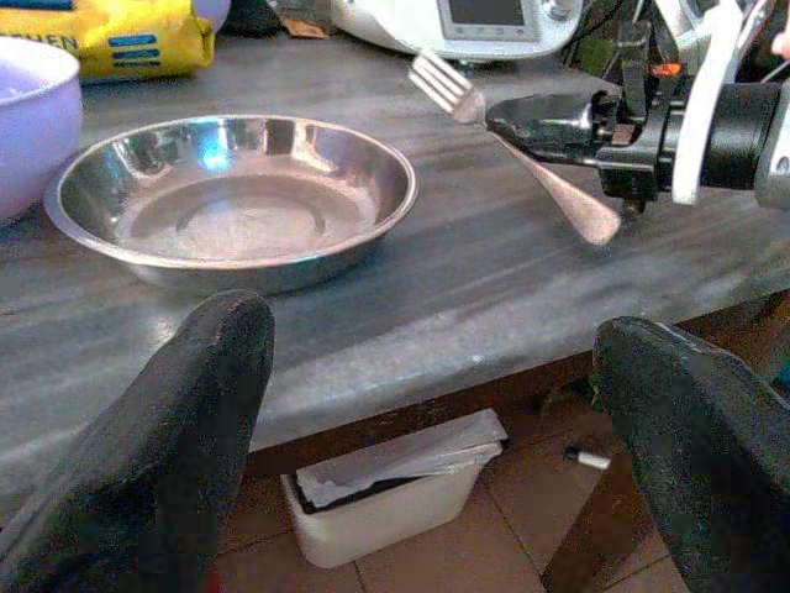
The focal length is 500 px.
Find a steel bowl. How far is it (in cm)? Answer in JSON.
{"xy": [267, 204], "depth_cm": 26.2}
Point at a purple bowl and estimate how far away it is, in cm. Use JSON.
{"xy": [40, 74], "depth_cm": 24.8}
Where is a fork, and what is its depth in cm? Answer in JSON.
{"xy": [437, 79], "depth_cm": 32.1}
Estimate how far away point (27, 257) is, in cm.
21.3
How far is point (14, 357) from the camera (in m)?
0.171
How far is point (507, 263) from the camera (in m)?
0.243
